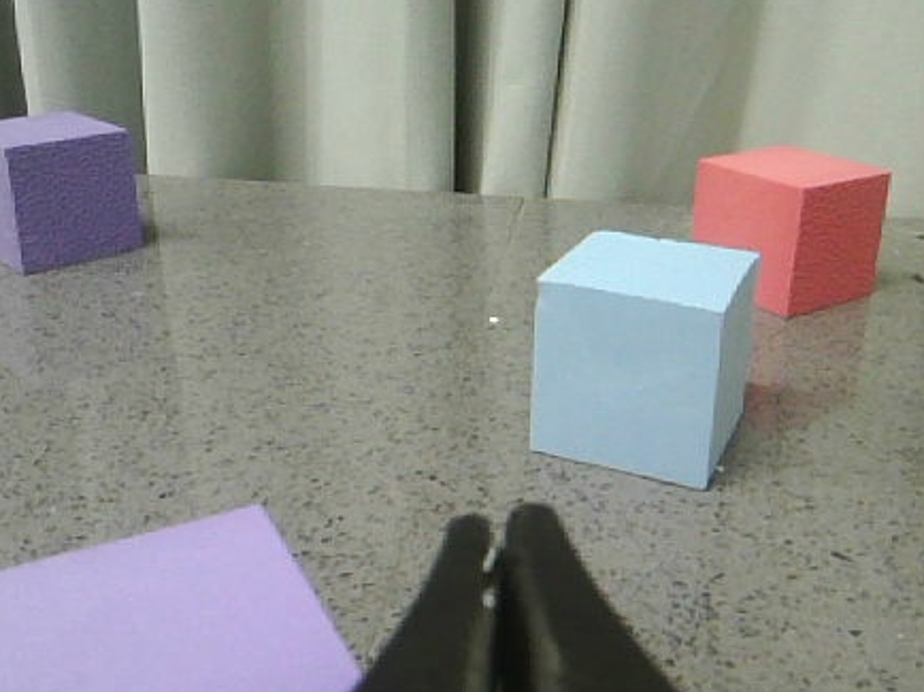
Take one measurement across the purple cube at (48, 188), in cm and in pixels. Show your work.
Actual size ~ 7.5 cm
Endpoints: (39, 116), (58, 264)
Apparent size = sqrt((58 - 39)**2 + (264 - 116)**2) = 149 px
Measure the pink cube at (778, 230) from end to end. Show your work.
Actual size ~ 8.3 cm
Endpoints: (695, 218), (878, 245)
Apparent size = sqrt((878 - 695)**2 + (245 - 218)**2) = 185 px
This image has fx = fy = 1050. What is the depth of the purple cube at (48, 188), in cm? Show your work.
Distance = focal length * actual size / apparent size = 1050 * 7.5 / 149 = 52.9 cm
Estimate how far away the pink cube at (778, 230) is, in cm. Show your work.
Distance = focal length * actual size / apparent size = 1050 * 8.3 / 185 = 47.1 cm
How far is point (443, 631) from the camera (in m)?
0.087
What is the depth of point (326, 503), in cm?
31.4
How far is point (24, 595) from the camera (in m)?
0.176
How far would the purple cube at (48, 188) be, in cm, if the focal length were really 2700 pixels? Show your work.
Distance = focal length * actual size / apparent size = 2700 * 7.5 / 149 = 135.9 cm
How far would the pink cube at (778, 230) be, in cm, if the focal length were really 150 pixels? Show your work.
Distance = focal length * actual size / apparent size = 150 * 8.3 / 185 = 6.7 cm
